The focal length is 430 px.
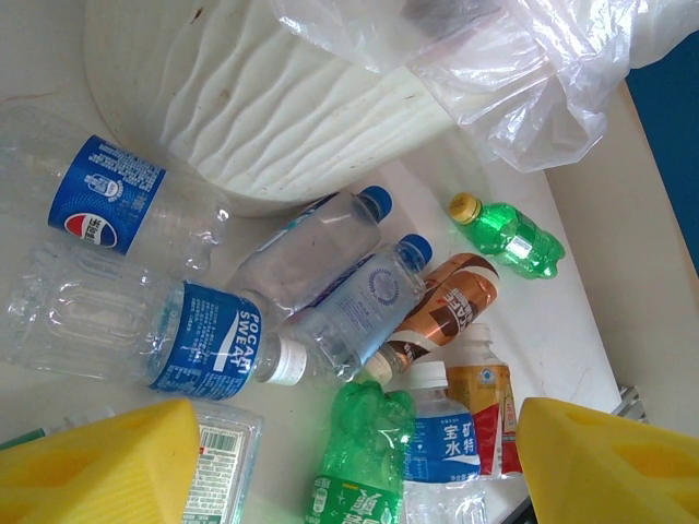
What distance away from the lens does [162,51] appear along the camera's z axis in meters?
0.198

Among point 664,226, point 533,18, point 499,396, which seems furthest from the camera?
point 664,226

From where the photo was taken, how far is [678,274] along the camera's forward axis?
605mm

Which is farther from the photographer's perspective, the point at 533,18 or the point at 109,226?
the point at 109,226

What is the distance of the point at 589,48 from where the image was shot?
13.5 centimetres

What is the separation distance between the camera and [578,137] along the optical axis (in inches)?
6.80

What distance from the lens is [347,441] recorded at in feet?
0.965

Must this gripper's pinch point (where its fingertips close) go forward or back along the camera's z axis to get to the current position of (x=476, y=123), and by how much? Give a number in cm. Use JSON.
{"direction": "forward", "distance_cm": 7.8}

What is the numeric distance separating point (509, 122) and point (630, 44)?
4.5cm

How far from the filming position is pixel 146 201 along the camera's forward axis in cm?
23.1

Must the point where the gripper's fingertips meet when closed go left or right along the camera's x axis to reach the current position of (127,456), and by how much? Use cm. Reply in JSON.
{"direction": "left", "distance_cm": 3.7}

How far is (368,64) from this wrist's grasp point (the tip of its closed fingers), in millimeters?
113

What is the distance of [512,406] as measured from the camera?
1.232 feet

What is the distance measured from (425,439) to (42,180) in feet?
0.959

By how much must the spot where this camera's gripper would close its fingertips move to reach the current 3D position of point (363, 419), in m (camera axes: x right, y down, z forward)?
(0.007, 0.074, 0.203)

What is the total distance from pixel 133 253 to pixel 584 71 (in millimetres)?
227

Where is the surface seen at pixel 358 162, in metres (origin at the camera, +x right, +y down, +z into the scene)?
(0.005, -0.057, 0.246)

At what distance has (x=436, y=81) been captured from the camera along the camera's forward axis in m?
0.155

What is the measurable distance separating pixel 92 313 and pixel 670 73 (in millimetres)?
734

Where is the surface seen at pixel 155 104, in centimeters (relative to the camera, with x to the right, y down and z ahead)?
(-10.5, -8.5, 23.0)

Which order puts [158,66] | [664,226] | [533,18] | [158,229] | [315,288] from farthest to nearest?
[664,226], [315,288], [158,229], [158,66], [533,18]

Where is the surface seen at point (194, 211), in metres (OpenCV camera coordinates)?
(-0.090, -0.029, 0.249)

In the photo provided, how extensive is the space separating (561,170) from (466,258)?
0.409m

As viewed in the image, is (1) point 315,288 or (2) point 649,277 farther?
(2) point 649,277

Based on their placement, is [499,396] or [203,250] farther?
[499,396]

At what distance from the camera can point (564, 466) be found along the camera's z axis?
0.074 meters

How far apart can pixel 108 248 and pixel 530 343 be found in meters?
0.468
